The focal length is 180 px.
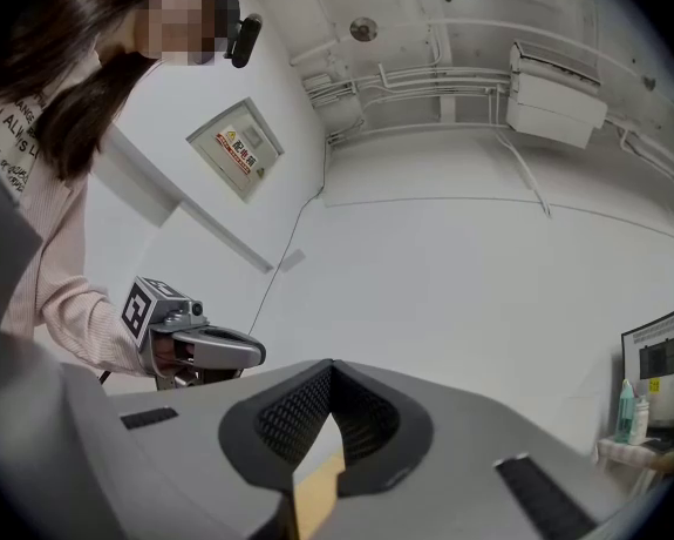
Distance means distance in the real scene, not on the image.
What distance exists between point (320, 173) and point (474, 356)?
1625 mm

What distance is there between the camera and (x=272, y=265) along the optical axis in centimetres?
102.6

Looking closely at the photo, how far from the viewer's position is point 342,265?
1004mm

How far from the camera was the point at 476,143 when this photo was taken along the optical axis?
1.083 m

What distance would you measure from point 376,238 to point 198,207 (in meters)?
0.923

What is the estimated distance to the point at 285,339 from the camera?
907 millimetres

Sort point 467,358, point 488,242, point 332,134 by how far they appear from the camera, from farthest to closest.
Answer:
point 332,134 → point 488,242 → point 467,358

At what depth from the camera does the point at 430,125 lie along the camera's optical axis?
1.217 metres

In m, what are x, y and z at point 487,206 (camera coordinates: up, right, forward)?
(0.383, 0.915, 0.856)

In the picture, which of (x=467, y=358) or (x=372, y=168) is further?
(x=372, y=168)

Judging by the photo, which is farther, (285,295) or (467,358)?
(285,295)

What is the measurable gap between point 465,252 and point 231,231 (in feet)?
3.890

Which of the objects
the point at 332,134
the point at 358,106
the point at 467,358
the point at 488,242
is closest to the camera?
the point at 467,358

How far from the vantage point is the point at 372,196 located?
1175mm

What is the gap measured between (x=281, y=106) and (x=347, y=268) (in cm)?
123.6

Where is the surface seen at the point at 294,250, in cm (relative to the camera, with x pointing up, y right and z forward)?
(11.8, -25.7, 105.6)

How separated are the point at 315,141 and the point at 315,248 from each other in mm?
1012

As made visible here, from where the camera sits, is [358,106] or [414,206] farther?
[358,106]

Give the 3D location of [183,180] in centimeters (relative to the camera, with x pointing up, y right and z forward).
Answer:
(37.0, -63.6, 54.4)

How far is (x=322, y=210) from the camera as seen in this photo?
127.0cm

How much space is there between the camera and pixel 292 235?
1.115m

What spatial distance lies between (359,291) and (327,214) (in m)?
0.644

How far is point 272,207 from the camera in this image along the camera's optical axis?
100.1 centimetres
